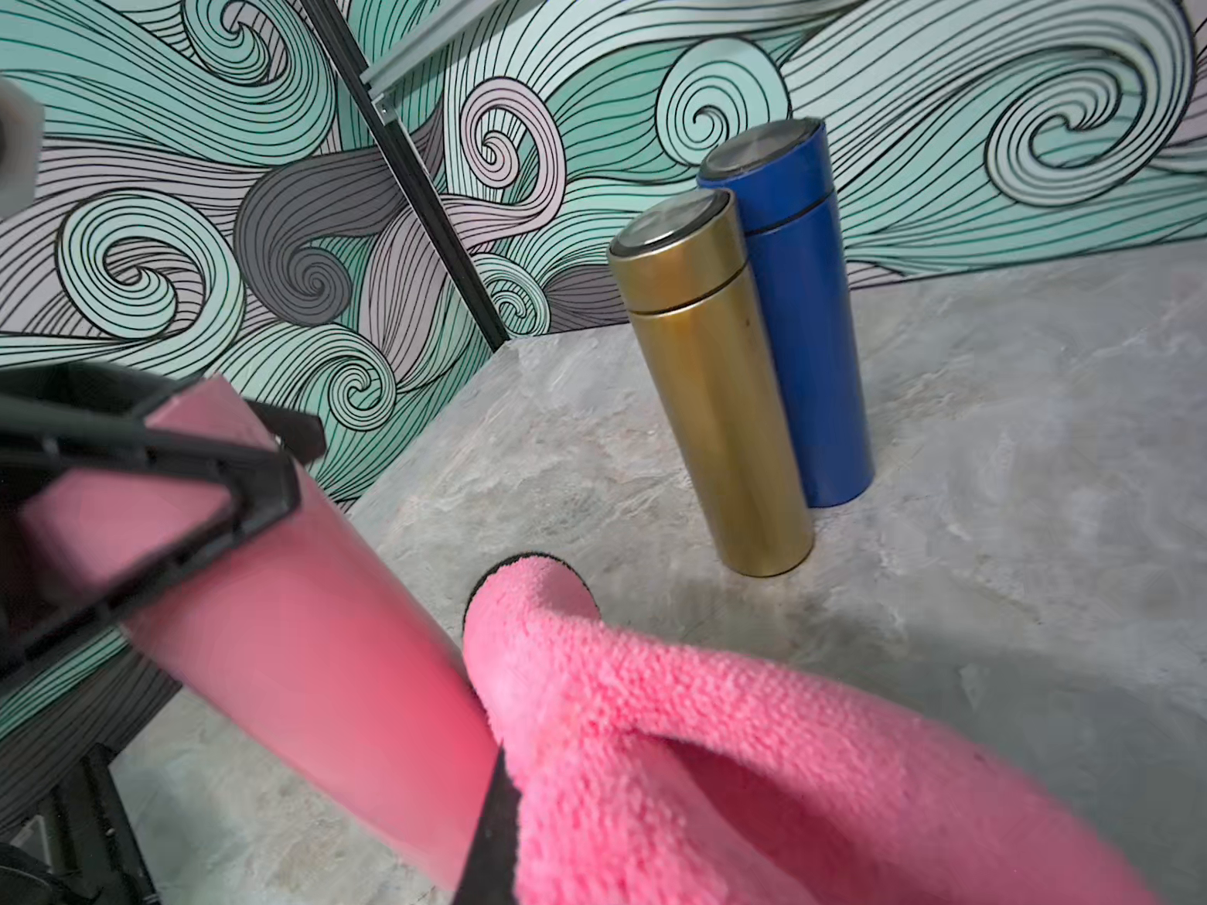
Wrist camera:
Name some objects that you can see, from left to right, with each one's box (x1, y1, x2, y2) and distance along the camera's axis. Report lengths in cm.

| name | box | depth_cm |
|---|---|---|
| gold thermos bottle | [609, 190, 813, 576] | 24.2 |
| blue thermos bottle | [697, 118, 873, 507] | 25.4 |

